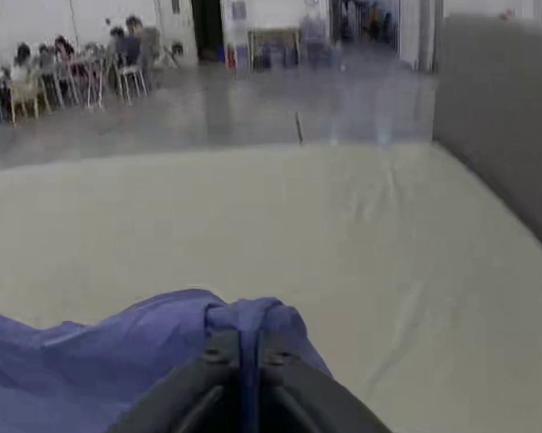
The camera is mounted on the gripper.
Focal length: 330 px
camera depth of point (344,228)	76 cm
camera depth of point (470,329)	50 cm
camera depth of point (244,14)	576 cm
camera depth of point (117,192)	94 cm
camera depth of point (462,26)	85 cm
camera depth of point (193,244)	73 cm
